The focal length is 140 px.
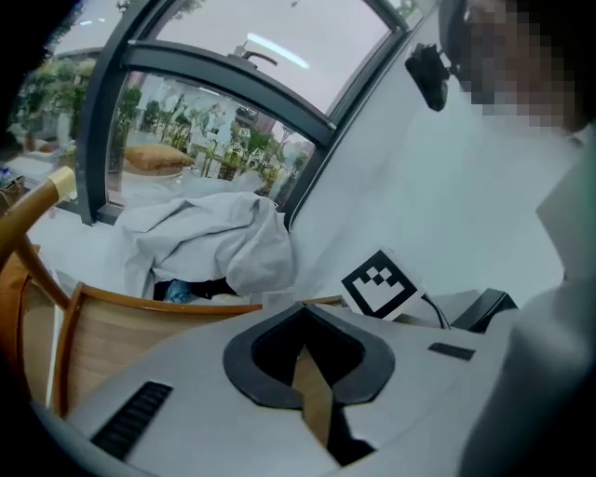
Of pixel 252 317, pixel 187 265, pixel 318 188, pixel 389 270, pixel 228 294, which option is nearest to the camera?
pixel 252 317

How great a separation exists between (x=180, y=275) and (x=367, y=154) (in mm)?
675

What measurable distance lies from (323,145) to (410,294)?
591 millimetres

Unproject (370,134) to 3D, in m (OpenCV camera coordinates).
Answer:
(0.233, -0.341, 0.385)

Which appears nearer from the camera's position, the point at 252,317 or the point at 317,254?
the point at 252,317

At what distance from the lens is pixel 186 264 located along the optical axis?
0.325m

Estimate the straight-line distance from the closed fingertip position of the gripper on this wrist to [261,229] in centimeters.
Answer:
30.5

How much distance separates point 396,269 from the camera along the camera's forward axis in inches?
4.47

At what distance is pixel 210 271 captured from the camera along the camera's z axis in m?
0.328

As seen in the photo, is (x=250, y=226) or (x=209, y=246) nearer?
(x=209, y=246)

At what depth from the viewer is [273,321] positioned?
75 millimetres

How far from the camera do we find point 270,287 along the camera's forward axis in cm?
41.9

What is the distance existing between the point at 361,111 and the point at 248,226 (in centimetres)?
61.2

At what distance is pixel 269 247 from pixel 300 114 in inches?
18.75

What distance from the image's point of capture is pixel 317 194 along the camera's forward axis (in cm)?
54.4

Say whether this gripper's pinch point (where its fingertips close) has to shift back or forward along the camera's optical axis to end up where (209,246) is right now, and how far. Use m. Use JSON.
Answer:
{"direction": "forward", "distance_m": 0.238}

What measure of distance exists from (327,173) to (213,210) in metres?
0.439

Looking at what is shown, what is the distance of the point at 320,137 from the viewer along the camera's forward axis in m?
0.484

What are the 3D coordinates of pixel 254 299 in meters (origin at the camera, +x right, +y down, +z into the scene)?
(-0.175, 0.242, 0.493)

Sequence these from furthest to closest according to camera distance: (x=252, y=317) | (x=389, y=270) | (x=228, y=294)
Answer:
1. (x=228, y=294)
2. (x=389, y=270)
3. (x=252, y=317)

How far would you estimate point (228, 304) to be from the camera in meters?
0.407

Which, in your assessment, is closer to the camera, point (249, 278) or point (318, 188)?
point (249, 278)

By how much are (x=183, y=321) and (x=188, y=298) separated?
308 mm

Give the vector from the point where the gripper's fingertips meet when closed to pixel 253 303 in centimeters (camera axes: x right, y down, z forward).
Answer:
(-18.3, 19.9, 37.2)

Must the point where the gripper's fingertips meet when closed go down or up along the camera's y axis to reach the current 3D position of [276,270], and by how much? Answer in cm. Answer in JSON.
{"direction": "down", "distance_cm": 4.9}

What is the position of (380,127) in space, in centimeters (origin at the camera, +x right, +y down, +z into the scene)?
(26.1, -35.7, 35.6)

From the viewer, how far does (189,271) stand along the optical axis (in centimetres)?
32.0
